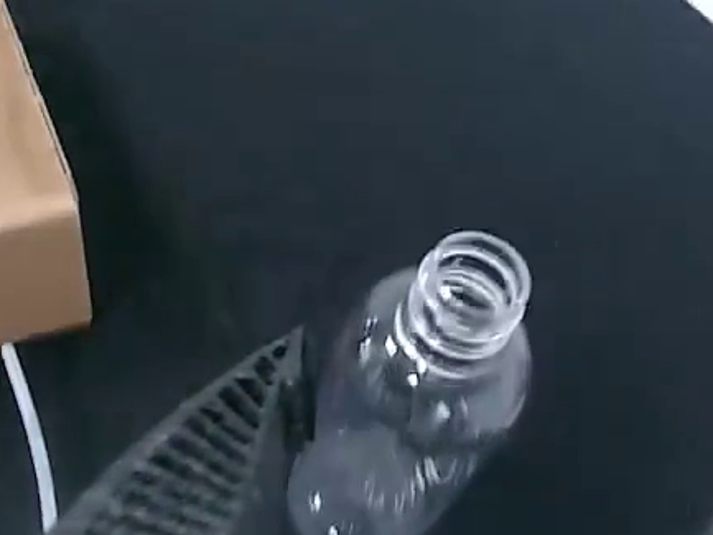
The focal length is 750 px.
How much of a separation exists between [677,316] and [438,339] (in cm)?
16.9

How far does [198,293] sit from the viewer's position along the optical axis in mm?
236

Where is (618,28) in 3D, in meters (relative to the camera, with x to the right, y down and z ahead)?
(0.128, -0.117, 0.359)

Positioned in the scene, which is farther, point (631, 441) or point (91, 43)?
point (91, 43)

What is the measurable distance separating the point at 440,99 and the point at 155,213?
0.418ft

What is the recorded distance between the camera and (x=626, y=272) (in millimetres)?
271

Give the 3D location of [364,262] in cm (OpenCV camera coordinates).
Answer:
(0.3, -0.2, 25.4)

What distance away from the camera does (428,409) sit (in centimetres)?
13.7

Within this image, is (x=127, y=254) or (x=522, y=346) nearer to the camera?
(x=522, y=346)

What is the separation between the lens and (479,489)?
0.708 feet

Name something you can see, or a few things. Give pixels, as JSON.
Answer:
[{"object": "clear bottle", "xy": [422, 404]}]

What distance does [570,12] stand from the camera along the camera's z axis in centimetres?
36.1

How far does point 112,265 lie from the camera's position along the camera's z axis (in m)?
0.24

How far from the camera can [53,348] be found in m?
0.22

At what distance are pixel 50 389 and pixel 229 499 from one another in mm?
133

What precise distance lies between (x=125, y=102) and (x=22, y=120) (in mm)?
49

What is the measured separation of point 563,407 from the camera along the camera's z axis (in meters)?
0.23

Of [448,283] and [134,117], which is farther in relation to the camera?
[134,117]
